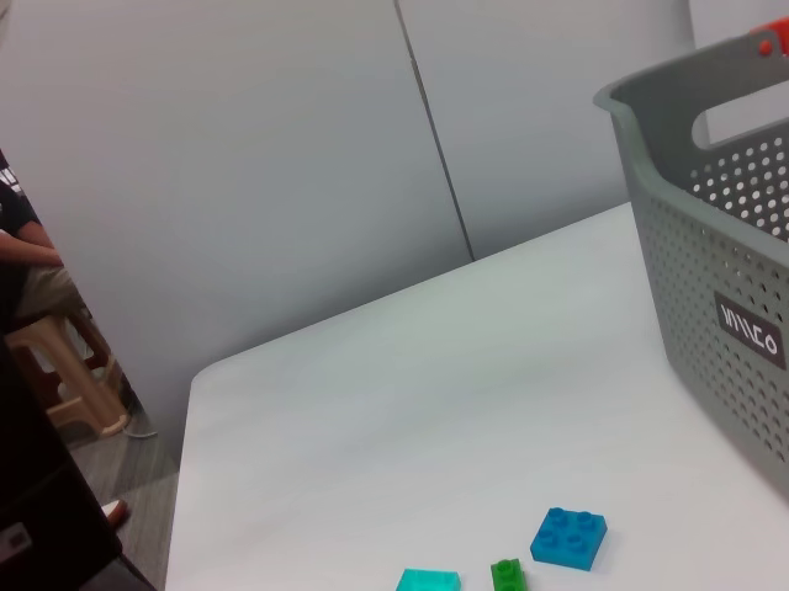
The grey-green storage bin sits thirty-seven centimetres from the camera.
The real width of the blue block at [568, 541] is roughly three centimetres.
